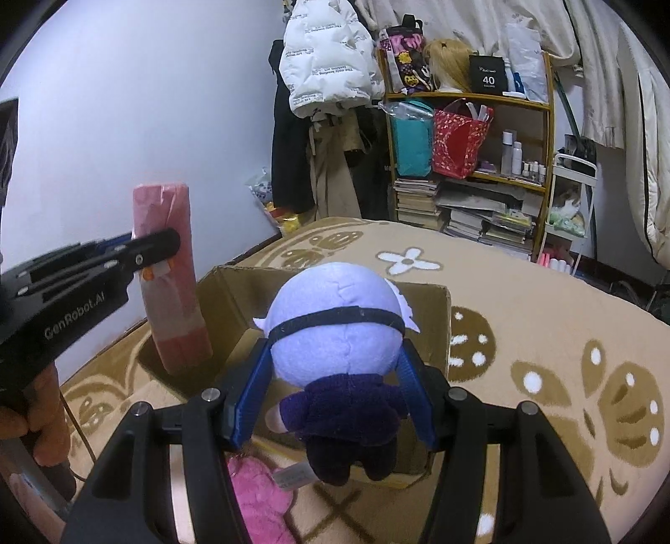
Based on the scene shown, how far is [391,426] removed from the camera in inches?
3.65

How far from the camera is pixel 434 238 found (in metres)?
0.482

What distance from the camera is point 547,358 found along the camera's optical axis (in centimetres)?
22.0

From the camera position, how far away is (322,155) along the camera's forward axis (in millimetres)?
1037

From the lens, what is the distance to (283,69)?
0.679 m

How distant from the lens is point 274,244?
23.78 inches

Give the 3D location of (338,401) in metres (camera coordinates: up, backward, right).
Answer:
(-0.051, -0.098, 0.002)

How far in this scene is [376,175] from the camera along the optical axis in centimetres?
116.4

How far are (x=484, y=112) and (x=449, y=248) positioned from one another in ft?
2.087

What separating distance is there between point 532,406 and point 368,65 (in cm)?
102.4

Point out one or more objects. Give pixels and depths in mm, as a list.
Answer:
- plush doll [335, 317]: 107 mm
- box [427, 317]: 213 mm
- beige patterned rug [523, 302]: 302 mm

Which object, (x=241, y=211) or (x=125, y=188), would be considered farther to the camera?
(x=241, y=211)

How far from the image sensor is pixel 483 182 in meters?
0.874

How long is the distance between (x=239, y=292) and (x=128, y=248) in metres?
0.184

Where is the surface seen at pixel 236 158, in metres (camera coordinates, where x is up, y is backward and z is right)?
(0.573, -1.082, -0.469)

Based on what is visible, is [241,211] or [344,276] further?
[241,211]

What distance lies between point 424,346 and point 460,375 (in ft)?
0.196

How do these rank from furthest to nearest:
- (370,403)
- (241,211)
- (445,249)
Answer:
(241,211)
(445,249)
(370,403)
